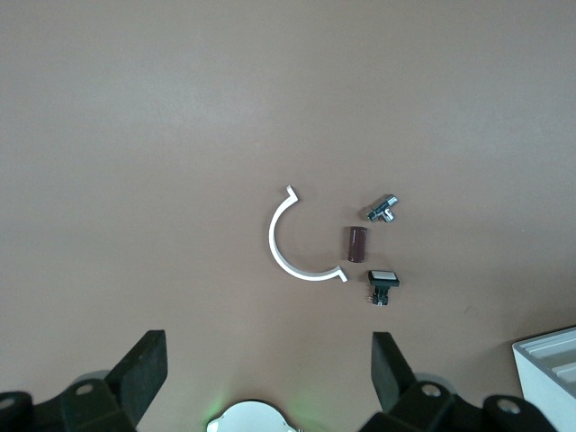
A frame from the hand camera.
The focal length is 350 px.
distance camera to point column 465, row 348: 68 cm
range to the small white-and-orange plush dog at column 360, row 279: not in this picture
distance from the table at column 268, row 369 to point column 198, row 160: 43 cm
